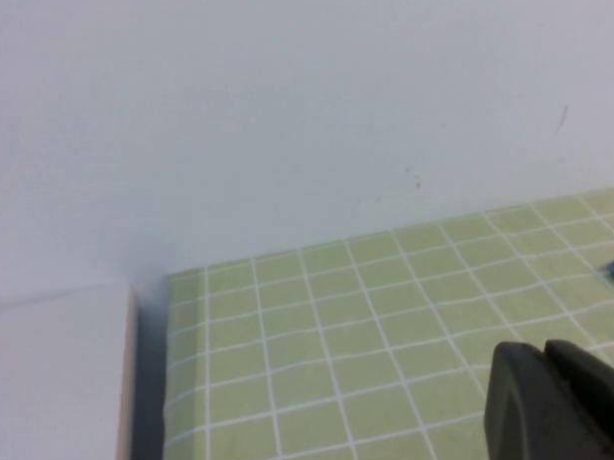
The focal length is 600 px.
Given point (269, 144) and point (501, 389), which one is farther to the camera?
point (269, 144)

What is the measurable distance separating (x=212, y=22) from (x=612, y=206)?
1.530 feet

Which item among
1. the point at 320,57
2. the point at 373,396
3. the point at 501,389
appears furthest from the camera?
the point at 320,57

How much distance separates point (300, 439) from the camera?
438 mm

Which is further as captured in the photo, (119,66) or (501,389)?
(119,66)

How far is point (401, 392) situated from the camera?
0.466 meters

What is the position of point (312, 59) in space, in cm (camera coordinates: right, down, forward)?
(0.6, -16.1, 56.8)

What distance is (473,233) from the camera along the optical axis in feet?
2.153

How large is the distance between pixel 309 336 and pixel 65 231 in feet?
0.924

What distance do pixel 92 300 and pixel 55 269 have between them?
0.053 m

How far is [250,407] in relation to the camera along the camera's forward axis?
0.474 m

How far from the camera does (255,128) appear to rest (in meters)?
0.595

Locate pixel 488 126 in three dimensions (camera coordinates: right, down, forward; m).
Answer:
(0.191, -0.110, 0.639)

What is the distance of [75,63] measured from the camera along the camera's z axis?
53.5 centimetres

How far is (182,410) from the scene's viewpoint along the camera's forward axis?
0.481 metres

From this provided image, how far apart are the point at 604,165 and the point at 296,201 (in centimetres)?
35.3

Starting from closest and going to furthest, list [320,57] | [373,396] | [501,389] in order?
[501,389], [373,396], [320,57]

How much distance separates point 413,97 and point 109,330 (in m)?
0.381

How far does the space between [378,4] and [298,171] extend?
179 millimetres

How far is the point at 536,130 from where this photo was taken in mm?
651

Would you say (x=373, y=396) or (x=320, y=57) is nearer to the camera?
(x=373, y=396)

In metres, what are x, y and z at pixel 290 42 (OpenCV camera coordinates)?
(-0.016, -0.173, 0.556)

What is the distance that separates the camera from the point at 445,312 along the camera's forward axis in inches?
21.38
